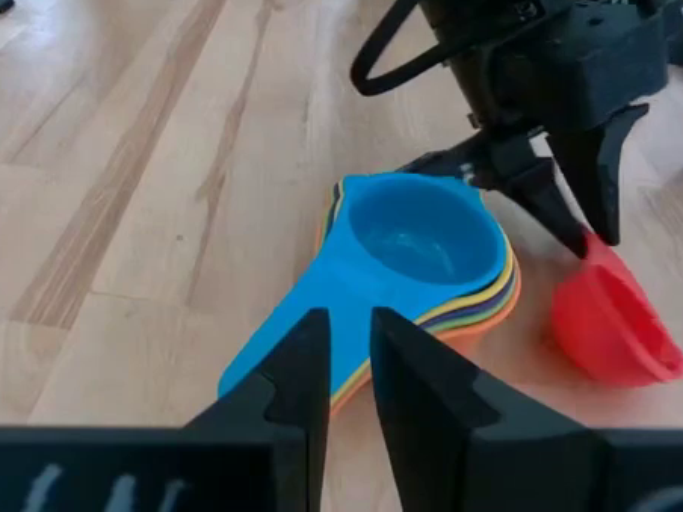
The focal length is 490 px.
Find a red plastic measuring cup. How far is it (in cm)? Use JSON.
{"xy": [614, 331], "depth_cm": 20.9}
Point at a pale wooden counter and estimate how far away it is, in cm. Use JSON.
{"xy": [41, 195], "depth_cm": 25.9}
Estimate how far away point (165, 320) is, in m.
0.217
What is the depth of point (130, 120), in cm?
31.9
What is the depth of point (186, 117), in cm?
33.1
